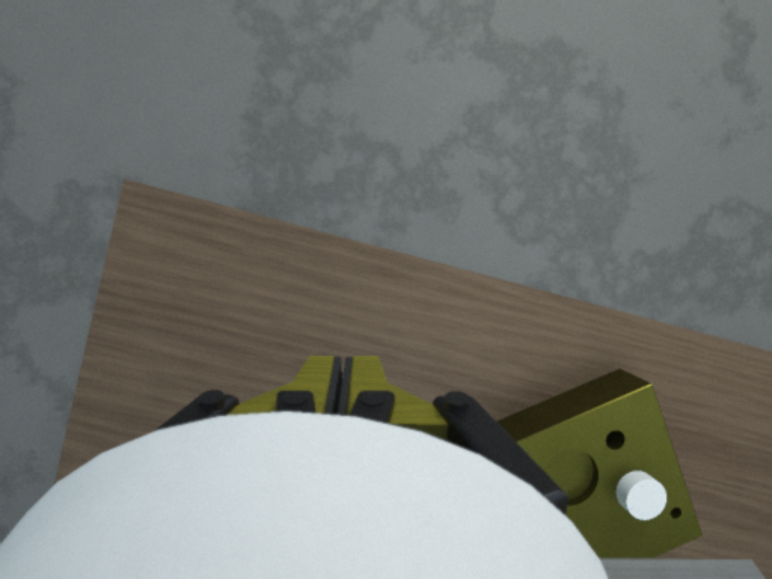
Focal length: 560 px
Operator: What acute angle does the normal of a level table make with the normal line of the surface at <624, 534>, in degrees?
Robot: 0
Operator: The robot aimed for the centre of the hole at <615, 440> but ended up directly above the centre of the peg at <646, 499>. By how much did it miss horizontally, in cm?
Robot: 2.6
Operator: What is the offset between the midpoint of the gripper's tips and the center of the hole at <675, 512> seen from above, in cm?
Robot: 17.4
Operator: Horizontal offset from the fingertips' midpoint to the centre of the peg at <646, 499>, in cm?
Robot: 15.1
